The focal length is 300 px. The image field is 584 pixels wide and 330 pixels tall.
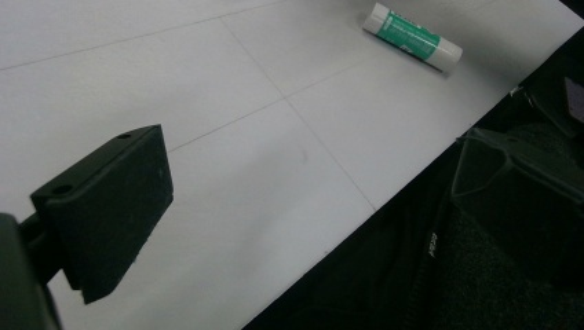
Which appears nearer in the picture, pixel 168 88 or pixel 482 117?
pixel 168 88

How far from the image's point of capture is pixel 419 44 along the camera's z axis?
283 mm

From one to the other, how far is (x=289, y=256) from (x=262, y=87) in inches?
4.94

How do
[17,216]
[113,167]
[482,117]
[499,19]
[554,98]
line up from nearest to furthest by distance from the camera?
1. [113,167]
2. [17,216]
3. [482,117]
4. [499,19]
5. [554,98]

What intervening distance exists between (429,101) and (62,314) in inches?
11.85

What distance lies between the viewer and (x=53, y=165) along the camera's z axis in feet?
0.52

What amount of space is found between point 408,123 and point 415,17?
0.16m

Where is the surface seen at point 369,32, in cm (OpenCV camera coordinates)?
(7.9, -13.3, 29.8)

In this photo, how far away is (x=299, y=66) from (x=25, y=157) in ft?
0.62

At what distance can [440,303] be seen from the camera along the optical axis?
0.688ft

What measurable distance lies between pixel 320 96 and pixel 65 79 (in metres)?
0.17

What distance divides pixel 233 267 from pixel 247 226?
0.080ft

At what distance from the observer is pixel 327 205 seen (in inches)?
7.76

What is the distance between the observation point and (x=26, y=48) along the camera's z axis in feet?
0.60

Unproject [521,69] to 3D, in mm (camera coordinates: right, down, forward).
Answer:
(280, -116, 359)

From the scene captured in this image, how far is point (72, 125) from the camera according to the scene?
17.0 cm

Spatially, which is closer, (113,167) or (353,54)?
(113,167)

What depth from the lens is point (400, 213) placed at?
23.6 cm

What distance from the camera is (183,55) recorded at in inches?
8.56

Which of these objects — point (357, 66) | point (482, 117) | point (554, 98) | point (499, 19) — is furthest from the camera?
point (554, 98)

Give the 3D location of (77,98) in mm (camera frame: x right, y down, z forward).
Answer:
(-128, -40, 179)

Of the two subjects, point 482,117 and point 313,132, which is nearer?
point 313,132

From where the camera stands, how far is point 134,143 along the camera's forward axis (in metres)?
0.07
